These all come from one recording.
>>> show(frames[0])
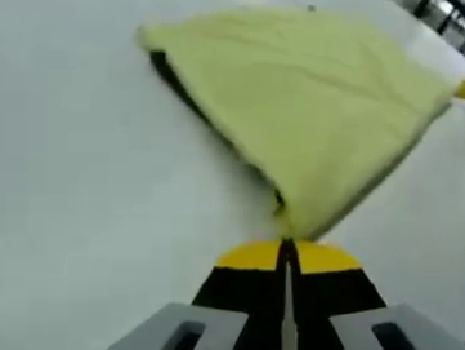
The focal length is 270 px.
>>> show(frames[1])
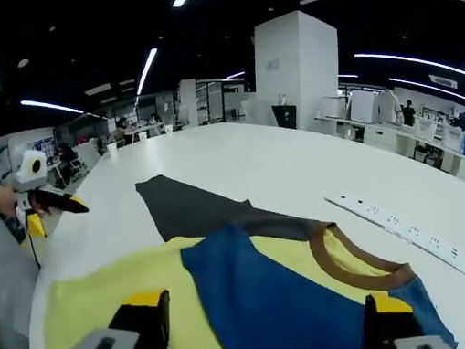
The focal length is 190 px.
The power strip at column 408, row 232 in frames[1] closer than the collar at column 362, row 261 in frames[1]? no
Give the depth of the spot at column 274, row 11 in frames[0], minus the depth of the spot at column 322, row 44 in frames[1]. -77.0 in
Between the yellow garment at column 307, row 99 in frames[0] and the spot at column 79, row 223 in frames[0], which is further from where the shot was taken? the yellow garment at column 307, row 99 in frames[0]
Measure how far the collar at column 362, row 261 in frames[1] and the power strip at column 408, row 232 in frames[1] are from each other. approx. 4.9 in
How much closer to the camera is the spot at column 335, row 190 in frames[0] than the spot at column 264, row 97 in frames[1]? 110.1 in
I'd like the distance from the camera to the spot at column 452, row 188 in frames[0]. approx. 7.7 in
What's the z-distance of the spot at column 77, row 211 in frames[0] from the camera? approx. 4.9 in
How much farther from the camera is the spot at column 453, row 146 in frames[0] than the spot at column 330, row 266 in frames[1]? 2.5 in
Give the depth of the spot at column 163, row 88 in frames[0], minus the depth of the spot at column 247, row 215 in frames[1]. -4.2 in
